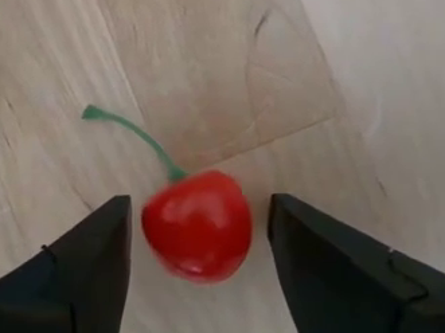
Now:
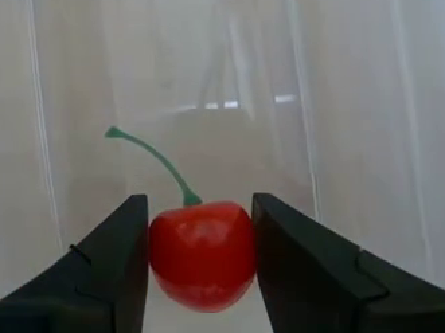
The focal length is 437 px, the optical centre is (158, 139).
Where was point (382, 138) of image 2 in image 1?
out of view
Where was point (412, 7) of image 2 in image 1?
out of view
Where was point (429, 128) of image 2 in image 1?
out of view
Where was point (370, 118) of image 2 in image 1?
out of view
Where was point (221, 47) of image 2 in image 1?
out of view
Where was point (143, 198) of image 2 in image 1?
on the gripper
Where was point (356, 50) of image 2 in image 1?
out of view
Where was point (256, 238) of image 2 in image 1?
on the gripper
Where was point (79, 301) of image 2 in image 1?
on the gripper
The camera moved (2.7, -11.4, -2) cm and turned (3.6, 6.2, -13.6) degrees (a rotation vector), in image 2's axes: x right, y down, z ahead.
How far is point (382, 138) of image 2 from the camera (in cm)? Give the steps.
Same point in image 1: out of view, so can't triangulate
Estimated depth ≈ 12.6 cm
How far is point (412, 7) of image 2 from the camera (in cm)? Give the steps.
Same point in image 1: out of view, so can't triangulate
Estimated depth ≈ 12.7 cm
